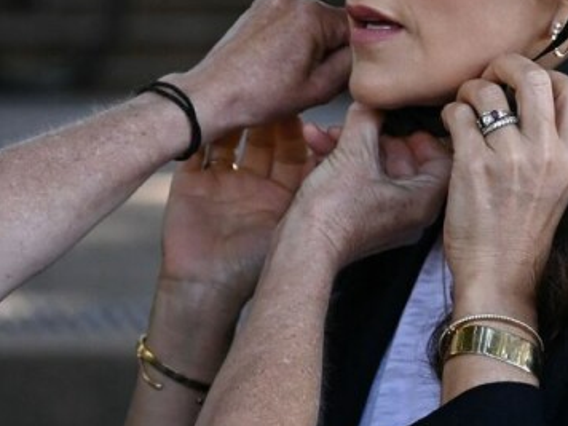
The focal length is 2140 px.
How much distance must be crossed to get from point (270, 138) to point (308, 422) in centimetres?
73

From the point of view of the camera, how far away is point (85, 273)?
585 cm

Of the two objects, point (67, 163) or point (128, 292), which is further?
point (128, 292)

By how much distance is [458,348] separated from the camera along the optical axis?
2333 millimetres

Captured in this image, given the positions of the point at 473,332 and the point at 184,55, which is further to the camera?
the point at 184,55

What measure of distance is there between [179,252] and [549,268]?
22.4 inches

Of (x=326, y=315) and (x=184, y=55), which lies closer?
(x=326, y=315)

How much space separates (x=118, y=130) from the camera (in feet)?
8.92

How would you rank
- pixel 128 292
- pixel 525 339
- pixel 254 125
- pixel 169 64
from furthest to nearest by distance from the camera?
pixel 169 64
pixel 128 292
pixel 254 125
pixel 525 339

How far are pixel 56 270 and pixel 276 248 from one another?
137 inches

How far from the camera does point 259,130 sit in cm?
288

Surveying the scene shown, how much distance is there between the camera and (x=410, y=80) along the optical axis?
102 inches

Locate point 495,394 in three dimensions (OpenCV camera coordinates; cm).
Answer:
(22, 19, 227)

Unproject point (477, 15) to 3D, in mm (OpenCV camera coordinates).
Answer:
(231, -236, 2569)

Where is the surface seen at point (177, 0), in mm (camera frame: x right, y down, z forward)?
(-503, -1008, 10139)

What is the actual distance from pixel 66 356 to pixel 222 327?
2212 mm

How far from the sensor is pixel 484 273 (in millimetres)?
2362

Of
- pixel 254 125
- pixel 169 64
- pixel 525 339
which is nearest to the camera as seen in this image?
pixel 525 339

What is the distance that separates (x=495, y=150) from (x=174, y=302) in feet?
1.80

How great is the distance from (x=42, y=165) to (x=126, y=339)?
7.66 feet

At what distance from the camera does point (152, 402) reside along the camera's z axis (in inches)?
108

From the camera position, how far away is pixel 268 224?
110 inches

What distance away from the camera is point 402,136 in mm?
2661
